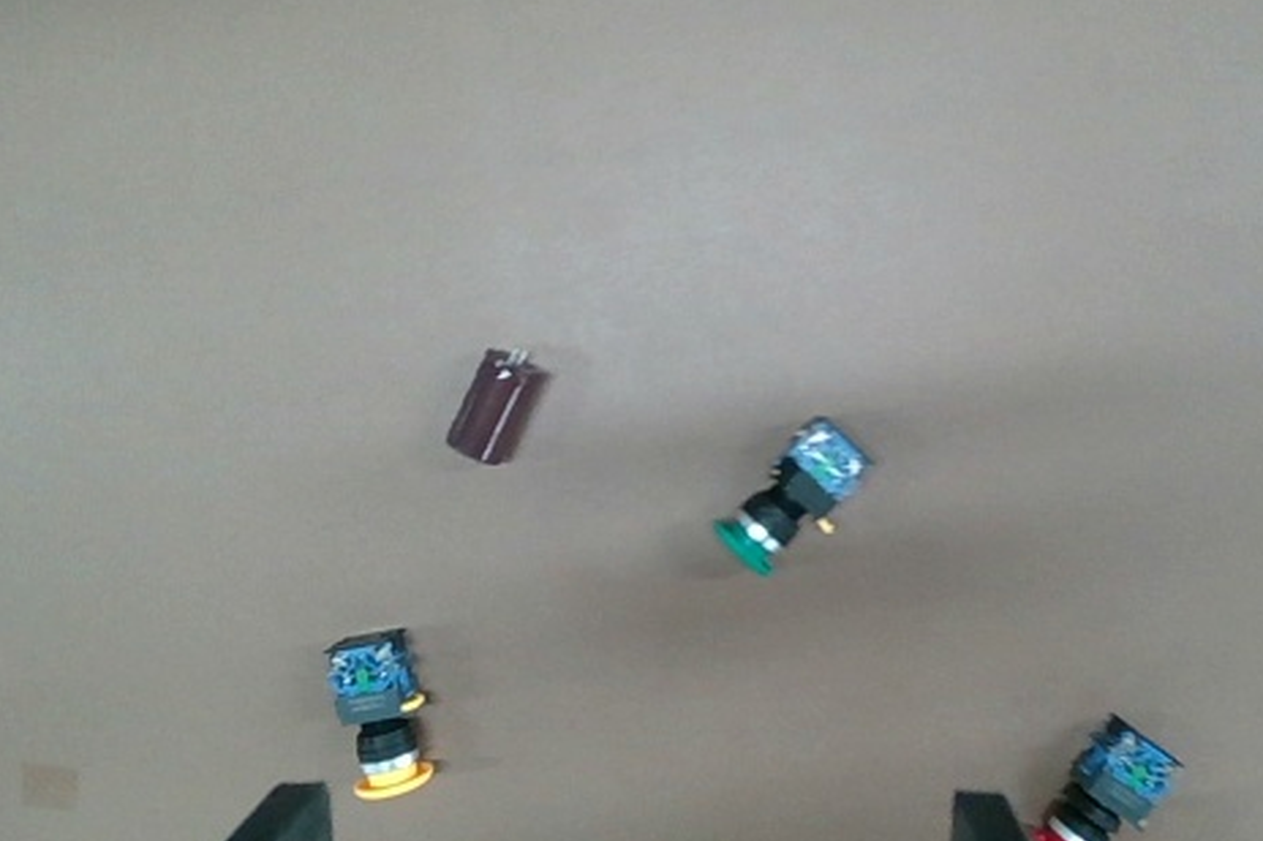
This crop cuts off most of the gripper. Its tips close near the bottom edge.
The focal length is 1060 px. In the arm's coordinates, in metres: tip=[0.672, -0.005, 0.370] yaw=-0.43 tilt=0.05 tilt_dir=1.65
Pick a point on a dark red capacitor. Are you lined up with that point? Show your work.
Dark red capacitor: at (499, 404)
Where the gripper would land: (710, 494)
Offset right in the picture ≈ -0.099 m
Offset up in the picture ≈ 0.049 m
Picture right, in the arm's axes = (cos(yaw), sin(yaw)) = (cos(-0.43), sin(-0.43)) = (0.909, -0.417)
Picture up, in the arm's axes = (-sin(yaw), cos(yaw)) = (0.417, 0.909)
Move = offset right × picture right + offset up × picture up = -0.099 × (0.909, -0.417) + 0.049 × (0.417, 0.909) = (-0.070, 0.086) m
New position = tip + move = (0.672, -0.005) + (-0.070, 0.086) = (0.602, 0.081) m
Distance to move = √((-0.070)² + 0.086²) = 0.111 m
Lined up (within 0.02 m)? 0.111 ≥ 0.02, so no
